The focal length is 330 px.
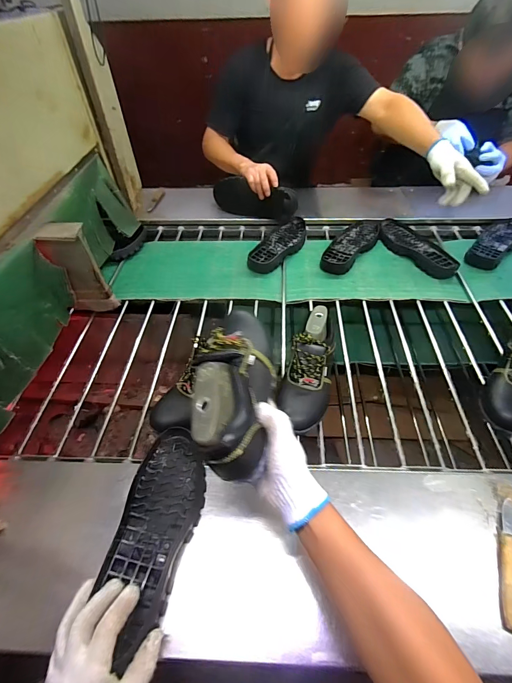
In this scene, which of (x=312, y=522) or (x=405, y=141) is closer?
(x=312, y=522)

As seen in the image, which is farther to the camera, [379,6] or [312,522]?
[379,6]

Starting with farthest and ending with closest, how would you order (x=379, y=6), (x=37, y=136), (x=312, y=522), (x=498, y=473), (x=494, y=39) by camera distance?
(x=379, y=6), (x=494, y=39), (x=37, y=136), (x=498, y=473), (x=312, y=522)

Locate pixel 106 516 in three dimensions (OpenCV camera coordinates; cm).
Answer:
(-24.3, 28.4, 53.6)

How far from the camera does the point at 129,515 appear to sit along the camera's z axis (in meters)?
0.491

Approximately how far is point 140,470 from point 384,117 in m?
1.148

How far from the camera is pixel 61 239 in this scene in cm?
68.7

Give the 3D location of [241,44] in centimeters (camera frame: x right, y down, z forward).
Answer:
(-4.8, -97.1, 107.8)

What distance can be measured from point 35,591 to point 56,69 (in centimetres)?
103.5

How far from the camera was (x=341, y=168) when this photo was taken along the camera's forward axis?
2298 mm

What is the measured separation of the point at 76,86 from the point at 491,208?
1.384m

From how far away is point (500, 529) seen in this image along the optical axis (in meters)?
0.481

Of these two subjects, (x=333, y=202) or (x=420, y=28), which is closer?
(x=333, y=202)

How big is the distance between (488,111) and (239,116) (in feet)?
2.797

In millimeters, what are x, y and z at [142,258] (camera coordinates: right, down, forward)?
(-348, -255, 1015)

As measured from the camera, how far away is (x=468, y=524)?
49.2 cm

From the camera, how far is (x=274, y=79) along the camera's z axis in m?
1.068

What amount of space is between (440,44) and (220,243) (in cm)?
98.9

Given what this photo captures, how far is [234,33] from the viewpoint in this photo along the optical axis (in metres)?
1.077

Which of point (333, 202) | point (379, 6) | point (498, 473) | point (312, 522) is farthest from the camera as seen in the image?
point (379, 6)

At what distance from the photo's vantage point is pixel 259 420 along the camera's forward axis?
0.410 m

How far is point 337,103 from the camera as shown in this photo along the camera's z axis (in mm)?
1096

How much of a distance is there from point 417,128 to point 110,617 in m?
1.232
